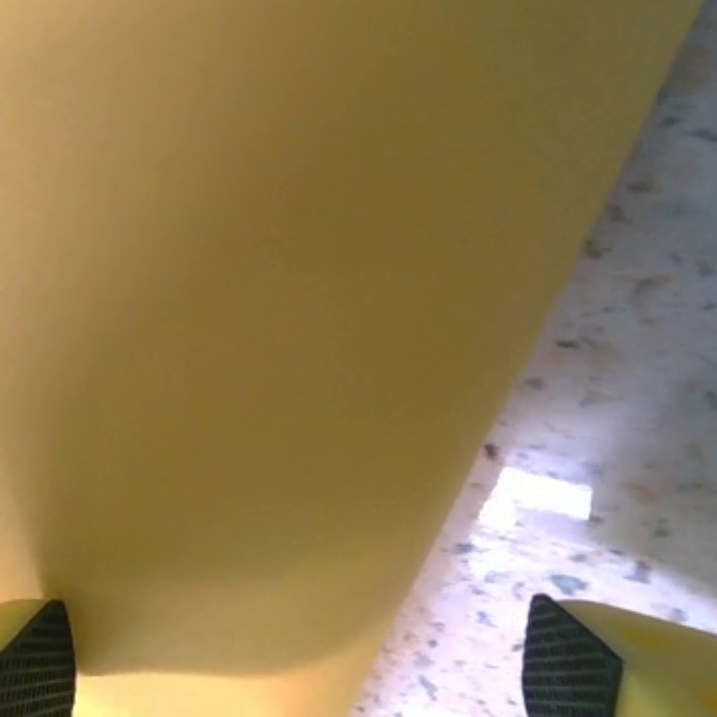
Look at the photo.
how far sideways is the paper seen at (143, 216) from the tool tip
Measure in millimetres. left: 18 mm
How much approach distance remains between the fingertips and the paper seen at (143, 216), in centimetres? 2.2 cm
